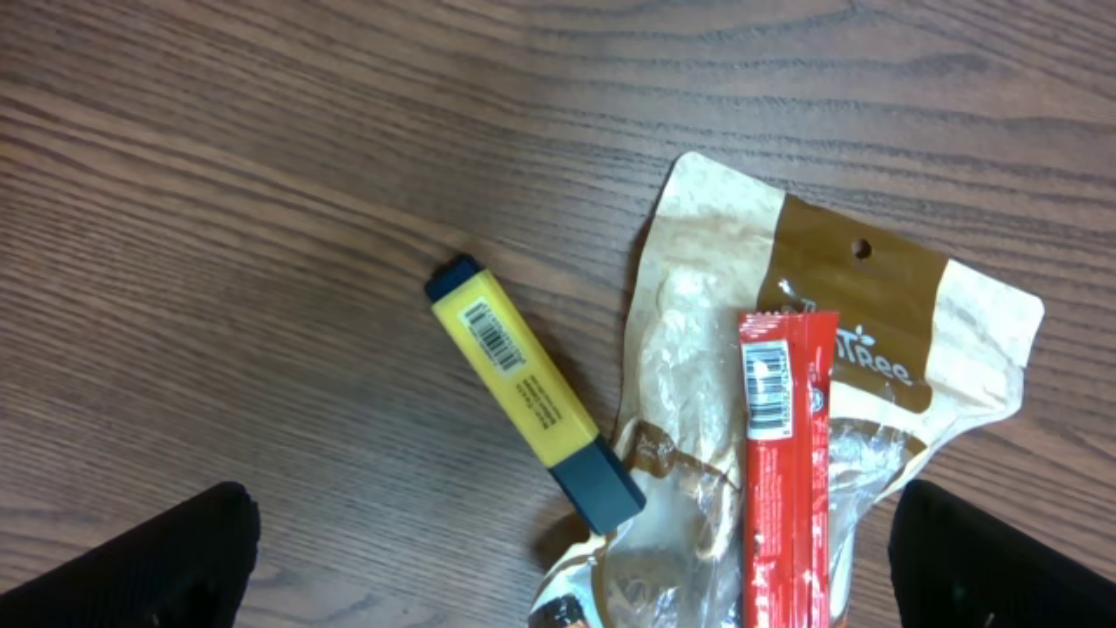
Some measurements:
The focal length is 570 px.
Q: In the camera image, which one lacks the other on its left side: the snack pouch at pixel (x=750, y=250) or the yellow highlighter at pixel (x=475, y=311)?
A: the yellow highlighter
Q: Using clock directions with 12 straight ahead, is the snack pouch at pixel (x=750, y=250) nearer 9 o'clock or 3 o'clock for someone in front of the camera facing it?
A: 9 o'clock
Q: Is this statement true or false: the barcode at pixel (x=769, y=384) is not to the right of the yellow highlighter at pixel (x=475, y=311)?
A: false
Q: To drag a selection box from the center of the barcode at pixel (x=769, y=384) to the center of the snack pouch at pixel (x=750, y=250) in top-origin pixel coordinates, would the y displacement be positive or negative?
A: negative
